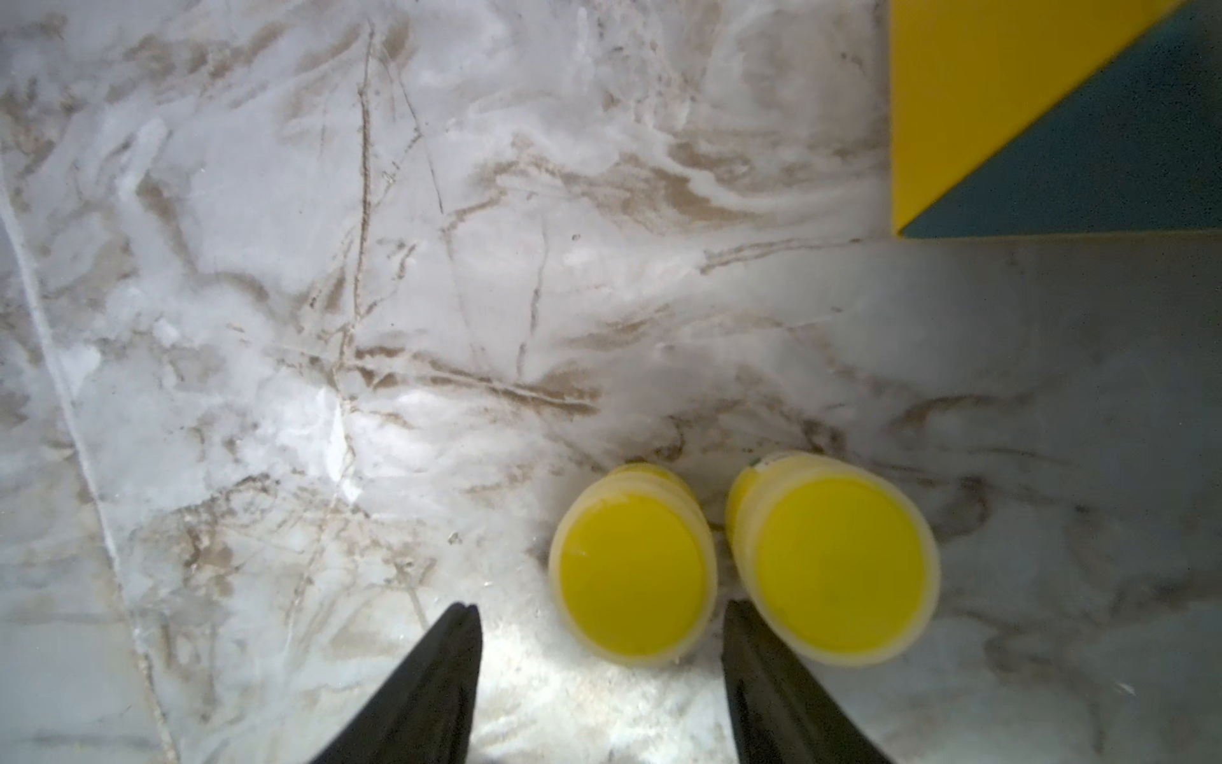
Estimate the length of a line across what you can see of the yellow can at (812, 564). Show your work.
Physical span ~ 3.4 cm
Edges: (750, 596), (919, 511)
Span in the image = sqrt((919 - 750)**2 + (596 - 511)**2) = 189 px
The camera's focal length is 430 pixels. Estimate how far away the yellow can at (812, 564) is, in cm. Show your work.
Distance from the camera = focal length * physical span / span in the image = 430 * 3.4 / 189 = 7.7 cm
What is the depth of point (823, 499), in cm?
8.0
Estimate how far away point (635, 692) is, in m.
0.114
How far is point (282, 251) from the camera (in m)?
0.142
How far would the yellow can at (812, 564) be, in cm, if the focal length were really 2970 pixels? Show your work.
Distance from the camera = focal length * physical span / span in the image = 2970 * 3.4 / 189 = 53.4 cm
